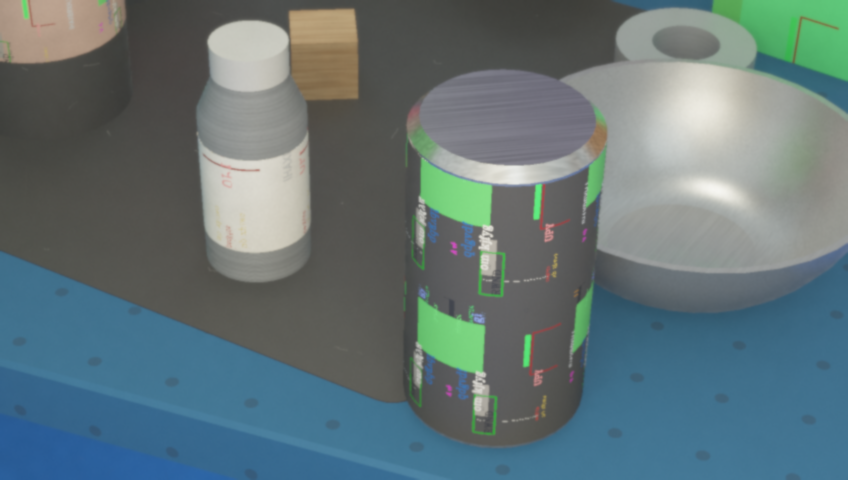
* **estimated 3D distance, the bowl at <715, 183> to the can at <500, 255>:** 20.5 centimeters.
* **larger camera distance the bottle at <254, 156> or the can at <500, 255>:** The bottle.
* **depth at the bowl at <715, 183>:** 72.8 centimeters.
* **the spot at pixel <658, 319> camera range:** 66.9 centimeters.
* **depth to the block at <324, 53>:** 77.7 centimeters.
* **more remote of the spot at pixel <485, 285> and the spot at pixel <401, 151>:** The spot at pixel <401, 151>.
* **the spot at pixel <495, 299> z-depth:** 56.3 centimeters.
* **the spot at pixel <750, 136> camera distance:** 72.7 centimeters.
